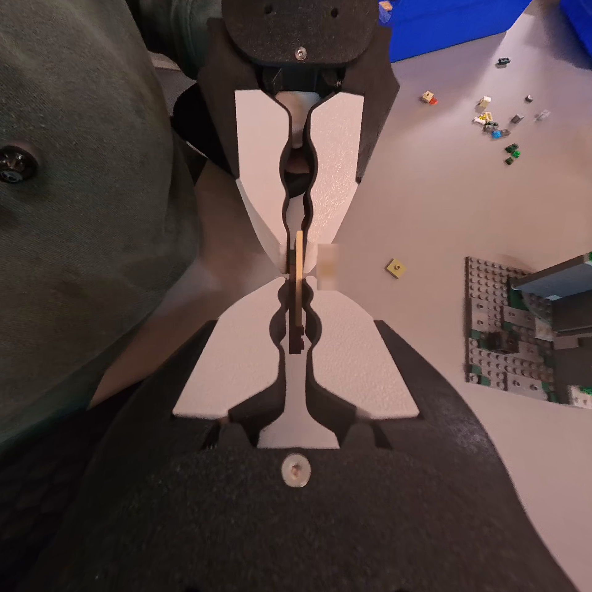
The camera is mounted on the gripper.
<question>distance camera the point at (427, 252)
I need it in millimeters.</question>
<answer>260 mm</answer>
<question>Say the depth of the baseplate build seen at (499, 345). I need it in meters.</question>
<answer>0.216 m</answer>
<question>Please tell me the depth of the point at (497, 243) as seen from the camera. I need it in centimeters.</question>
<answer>27.3 cm</answer>
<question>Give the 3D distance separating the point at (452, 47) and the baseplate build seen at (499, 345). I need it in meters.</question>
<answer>0.456 m</answer>
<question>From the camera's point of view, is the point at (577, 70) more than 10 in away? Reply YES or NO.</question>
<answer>YES</answer>
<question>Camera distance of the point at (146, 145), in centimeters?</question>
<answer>17.0 cm</answer>
